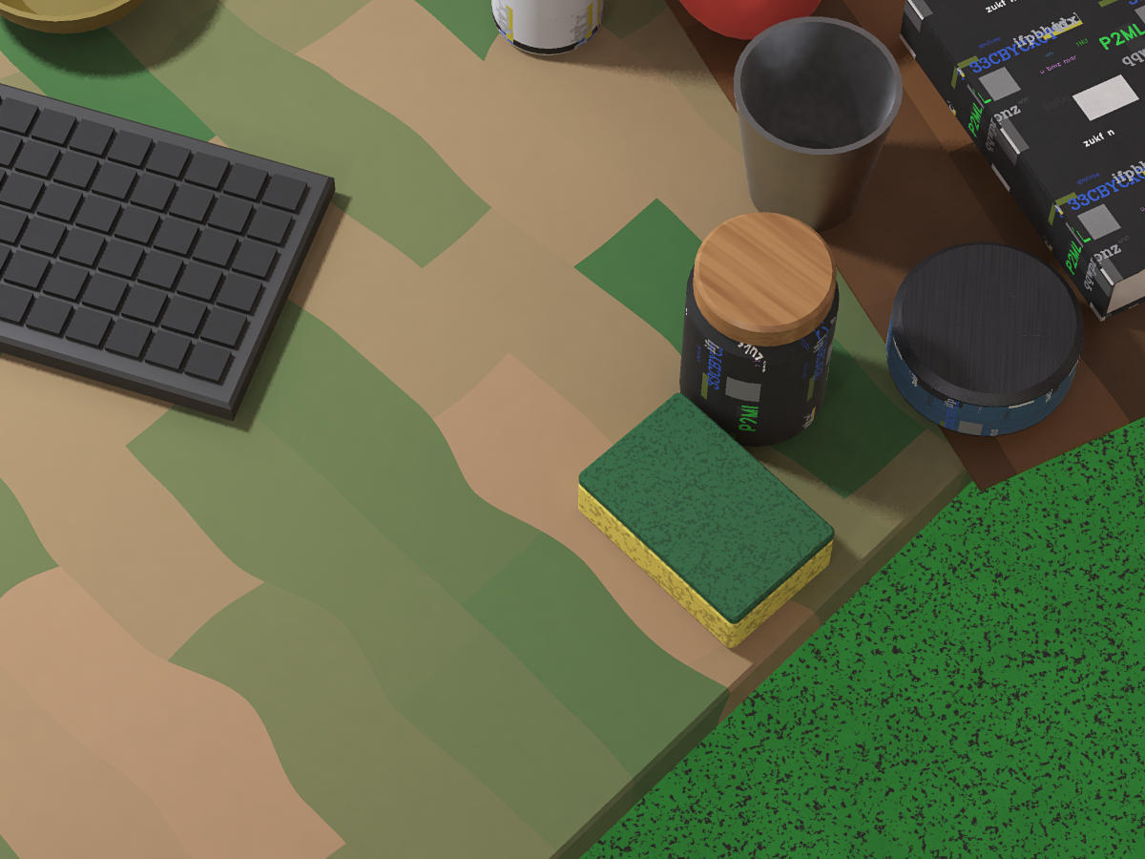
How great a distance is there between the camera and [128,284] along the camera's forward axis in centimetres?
142.6

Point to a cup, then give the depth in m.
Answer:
[814, 108], 1.463 m

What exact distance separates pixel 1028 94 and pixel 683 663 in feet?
1.05

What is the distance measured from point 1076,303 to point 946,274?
5.9 centimetres

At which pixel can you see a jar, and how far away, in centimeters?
(759,326), 131.9 centimeters

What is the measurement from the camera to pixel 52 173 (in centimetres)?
145.7

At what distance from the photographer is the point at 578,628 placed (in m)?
1.36

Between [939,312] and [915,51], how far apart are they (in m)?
0.17

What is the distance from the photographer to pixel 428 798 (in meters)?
1.32

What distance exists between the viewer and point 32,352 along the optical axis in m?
1.41

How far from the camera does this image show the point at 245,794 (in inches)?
52.03

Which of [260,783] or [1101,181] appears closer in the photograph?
[260,783]

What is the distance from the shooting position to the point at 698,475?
1364 millimetres

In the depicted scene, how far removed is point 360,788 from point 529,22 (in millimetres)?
383

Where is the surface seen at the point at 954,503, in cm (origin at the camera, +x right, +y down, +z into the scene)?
(28.7, 5.6, 238.6)

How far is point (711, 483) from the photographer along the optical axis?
1.36 metres

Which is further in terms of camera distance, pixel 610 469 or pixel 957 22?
pixel 957 22

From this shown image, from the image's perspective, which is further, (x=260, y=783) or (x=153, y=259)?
(x=153, y=259)

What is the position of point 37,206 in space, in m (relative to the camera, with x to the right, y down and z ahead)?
(-0.244, -0.102, 1.448)
